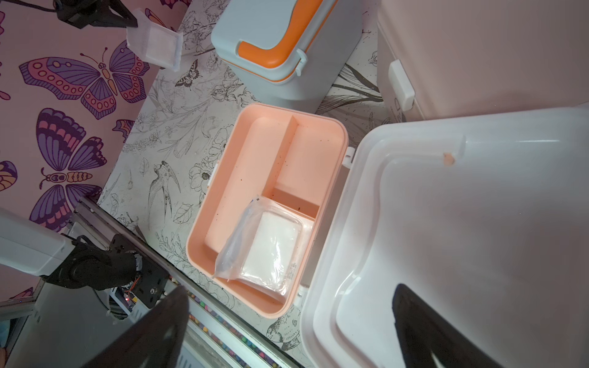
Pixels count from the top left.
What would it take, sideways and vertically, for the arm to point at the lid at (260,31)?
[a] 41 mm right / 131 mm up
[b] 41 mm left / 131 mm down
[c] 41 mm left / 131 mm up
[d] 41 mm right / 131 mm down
[c] 41 mm left / 131 mm up
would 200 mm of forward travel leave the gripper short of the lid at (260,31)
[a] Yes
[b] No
[a] Yes
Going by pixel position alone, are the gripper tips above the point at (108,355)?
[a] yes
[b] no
[a] yes
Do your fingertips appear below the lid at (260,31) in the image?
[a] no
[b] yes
[b] yes
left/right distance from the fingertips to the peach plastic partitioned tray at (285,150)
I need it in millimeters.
7 mm left
